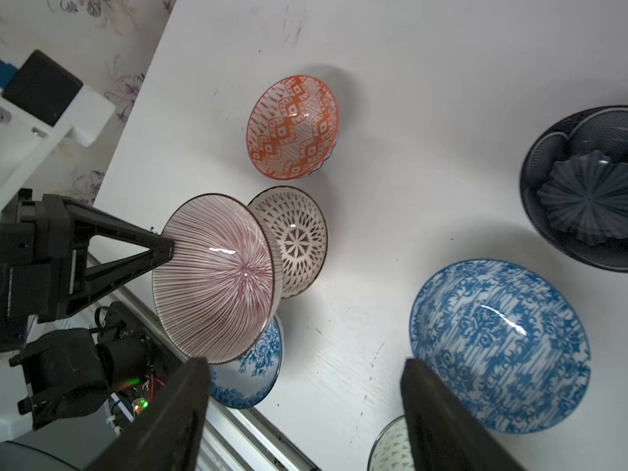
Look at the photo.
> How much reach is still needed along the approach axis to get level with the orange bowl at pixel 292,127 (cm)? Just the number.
32.3
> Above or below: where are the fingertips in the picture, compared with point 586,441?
Above.
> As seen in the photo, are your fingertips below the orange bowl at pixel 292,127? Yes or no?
Yes.
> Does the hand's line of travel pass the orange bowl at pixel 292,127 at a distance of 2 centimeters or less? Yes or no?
Yes.
